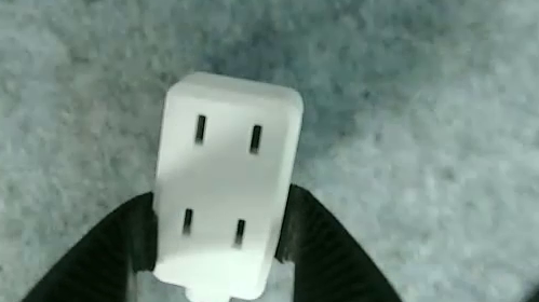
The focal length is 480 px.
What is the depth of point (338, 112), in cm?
12.9
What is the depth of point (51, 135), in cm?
12.4
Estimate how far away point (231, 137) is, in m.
0.104
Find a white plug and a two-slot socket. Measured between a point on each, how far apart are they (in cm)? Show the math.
White plug: pixel (230, 129), depth: about 10.4 cm
Two-slot socket: pixel (240, 233), depth: about 11.1 cm
Difference in the image plane: about 2.4 cm
Depth difference = 11.1 - 10.4 = 0.7 cm
Total distance = sqrt(difference in the image plane^2 + depth difference^2) = sqrt(2.4^2 + 0.7^2) = 2.5 cm
